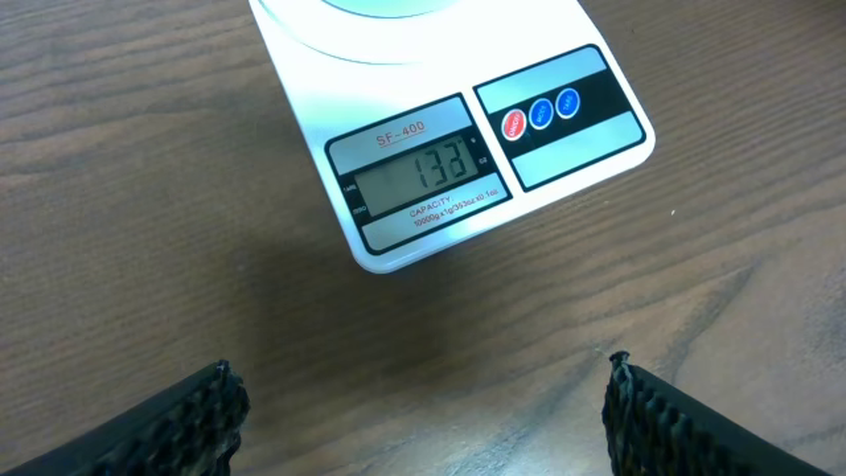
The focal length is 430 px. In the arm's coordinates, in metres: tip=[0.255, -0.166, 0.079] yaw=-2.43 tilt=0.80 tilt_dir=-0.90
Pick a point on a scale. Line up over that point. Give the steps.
Scale: pixel (398, 198)
Spot straight below the gripper: (413, 391)
Error right in the picture: about -0.009 m
Error up in the picture: about 0.079 m
Picture right, in the arm's axes = (cos(yaw), sin(yaw)) = (cos(-2.43), sin(-2.43)) = (-0.757, -0.653)
Picture up, in the arm's axes = (-sin(yaw), cos(yaw)) = (0.653, -0.757)
Move = error right * picture right + error up * picture up = -0.009 * (-0.757, -0.653) + 0.079 * (0.653, -0.757) = (0.058, -0.054) m
Goal = tip + move = (0.255, -0.166) + (0.058, -0.054) = (0.313, -0.220) m
Length of the move = sqrt(0.058^2 + (-0.054)^2) = 0.079 m
Already lined up (within 0.02 m)? 0.079 >= 0.02, so no
